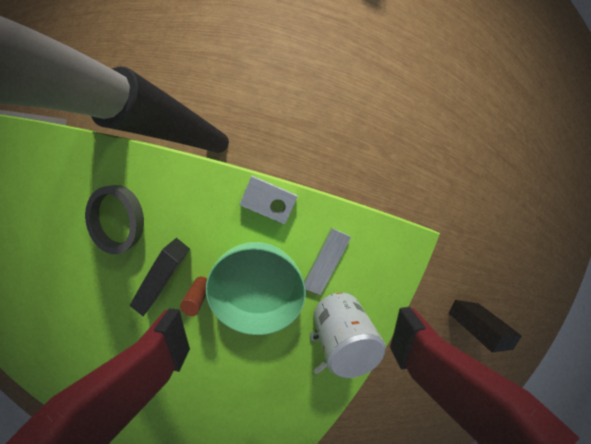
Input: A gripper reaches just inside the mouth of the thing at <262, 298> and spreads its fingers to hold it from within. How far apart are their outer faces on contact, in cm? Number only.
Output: 12.1
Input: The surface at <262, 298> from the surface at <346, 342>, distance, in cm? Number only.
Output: 13.9
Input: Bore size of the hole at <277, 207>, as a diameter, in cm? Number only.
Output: 1.9
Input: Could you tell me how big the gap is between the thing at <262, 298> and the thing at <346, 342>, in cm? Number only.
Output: 3.5
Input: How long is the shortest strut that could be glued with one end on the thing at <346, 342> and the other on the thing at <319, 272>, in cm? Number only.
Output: 1.1
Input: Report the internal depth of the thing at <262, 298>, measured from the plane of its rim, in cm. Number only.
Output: 4.2
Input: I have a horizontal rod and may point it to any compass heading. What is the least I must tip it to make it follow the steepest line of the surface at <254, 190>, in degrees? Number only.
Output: 0
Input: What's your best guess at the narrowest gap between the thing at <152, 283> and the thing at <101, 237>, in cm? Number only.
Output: 4.5
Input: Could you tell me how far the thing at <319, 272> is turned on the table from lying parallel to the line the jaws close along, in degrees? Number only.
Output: 65
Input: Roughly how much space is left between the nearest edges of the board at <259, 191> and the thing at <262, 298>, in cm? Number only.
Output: 3.0
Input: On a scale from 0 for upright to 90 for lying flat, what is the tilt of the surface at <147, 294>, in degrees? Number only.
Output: 90
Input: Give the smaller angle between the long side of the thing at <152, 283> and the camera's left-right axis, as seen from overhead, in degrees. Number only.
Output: 49
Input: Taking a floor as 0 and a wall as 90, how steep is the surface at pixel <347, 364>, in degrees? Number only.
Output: 0
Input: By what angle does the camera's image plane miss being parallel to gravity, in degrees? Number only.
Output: 76
